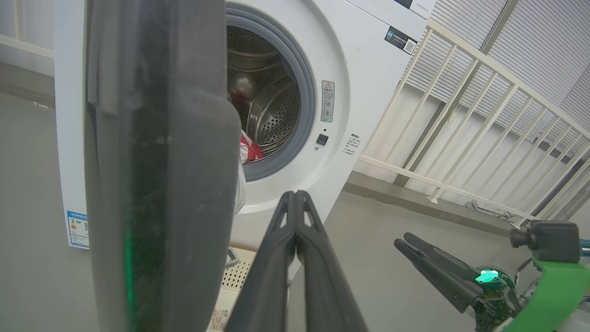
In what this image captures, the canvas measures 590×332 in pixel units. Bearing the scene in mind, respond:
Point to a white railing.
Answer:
[484, 106]

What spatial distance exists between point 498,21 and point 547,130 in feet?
3.04

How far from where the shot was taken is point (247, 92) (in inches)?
29.42

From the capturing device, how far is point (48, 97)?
982 mm

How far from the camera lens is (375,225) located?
125.3cm

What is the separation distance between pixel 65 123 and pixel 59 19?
0.561ft

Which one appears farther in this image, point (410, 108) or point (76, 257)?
point (410, 108)

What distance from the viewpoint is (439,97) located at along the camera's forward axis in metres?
1.46

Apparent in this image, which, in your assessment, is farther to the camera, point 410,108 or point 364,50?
point 410,108

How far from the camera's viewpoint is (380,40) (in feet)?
1.29

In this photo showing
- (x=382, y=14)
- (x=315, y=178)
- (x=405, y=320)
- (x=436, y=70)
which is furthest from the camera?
(x=436, y=70)

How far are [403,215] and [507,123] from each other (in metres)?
1.00

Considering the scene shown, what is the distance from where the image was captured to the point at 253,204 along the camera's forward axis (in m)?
0.54

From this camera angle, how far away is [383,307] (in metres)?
0.77

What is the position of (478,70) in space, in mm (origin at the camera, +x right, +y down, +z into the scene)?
(1143, -683, 1356)

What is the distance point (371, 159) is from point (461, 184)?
81.9 centimetres

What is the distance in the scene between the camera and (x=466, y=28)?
4.060 feet

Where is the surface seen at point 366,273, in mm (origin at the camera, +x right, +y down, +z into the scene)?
(280, 373, 883)
